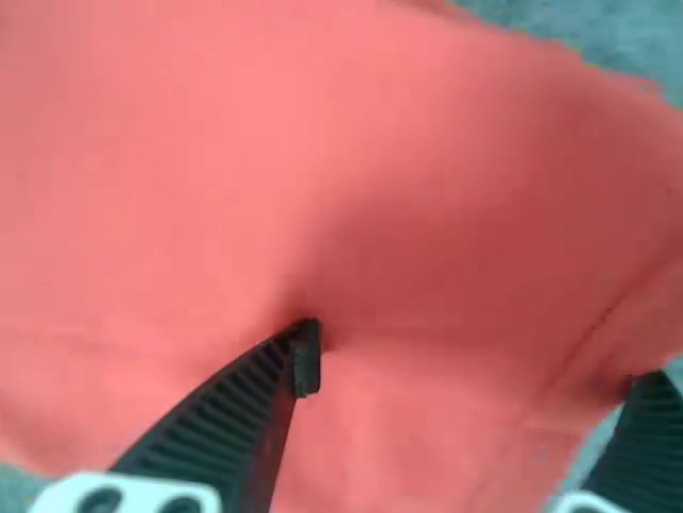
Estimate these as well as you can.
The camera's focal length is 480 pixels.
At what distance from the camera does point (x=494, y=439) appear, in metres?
About 0.156 m

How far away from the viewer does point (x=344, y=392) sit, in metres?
About 0.152 m

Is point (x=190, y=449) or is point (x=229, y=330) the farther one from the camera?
Point (x=229, y=330)

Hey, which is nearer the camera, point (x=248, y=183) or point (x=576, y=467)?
Point (x=248, y=183)

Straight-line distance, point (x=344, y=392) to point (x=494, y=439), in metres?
About 0.051 m

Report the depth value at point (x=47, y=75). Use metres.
About 0.124 m

